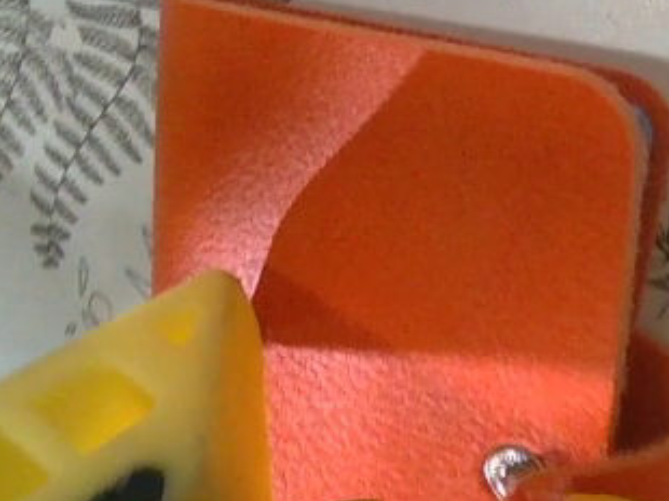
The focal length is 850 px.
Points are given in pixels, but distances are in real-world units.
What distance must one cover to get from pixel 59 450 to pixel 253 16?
0.05 metres

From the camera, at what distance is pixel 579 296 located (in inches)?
3.48

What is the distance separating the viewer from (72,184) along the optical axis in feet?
0.50

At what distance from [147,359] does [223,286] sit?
0.050 ft

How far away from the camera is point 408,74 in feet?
0.31

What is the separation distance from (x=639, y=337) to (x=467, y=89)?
0.121 feet

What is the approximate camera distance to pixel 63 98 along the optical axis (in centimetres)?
14.8

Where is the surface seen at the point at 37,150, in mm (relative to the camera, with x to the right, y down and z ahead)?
(-51, -18, 156)

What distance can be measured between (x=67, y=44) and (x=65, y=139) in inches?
0.64

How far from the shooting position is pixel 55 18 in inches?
5.71

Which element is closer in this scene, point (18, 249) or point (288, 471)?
point (288, 471)

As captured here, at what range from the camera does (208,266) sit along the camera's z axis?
12.1 centimetres

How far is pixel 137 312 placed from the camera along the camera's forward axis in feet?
0.34

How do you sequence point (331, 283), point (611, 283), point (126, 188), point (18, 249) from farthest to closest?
point (18, 249) → point (126, 188) → point (331, 283) → point (611, 283)

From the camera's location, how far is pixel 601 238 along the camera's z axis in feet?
0.28

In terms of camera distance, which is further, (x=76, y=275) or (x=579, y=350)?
(x=76, y=275)

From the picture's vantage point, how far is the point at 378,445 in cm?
11.0

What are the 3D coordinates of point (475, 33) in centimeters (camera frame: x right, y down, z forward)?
(1.7, -2.7, 10.2)

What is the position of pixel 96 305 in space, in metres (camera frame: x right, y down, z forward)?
(-0.041, 0.010, 0.157)

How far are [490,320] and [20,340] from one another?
10.9 centimetres

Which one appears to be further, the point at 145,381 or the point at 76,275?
the point at 76,275

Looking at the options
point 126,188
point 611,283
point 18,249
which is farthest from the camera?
point 18,249
